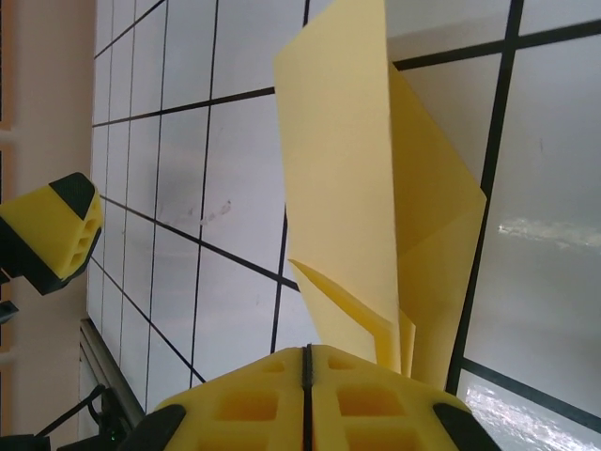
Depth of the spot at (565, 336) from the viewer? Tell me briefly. Along the camera's viewing axis, the spot at (565, 336) is 10.0 cm out.
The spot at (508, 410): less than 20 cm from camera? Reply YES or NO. YES
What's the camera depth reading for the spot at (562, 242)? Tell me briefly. The estimated depth of the spot at (562, 242) from the camera is 10.0 cm.
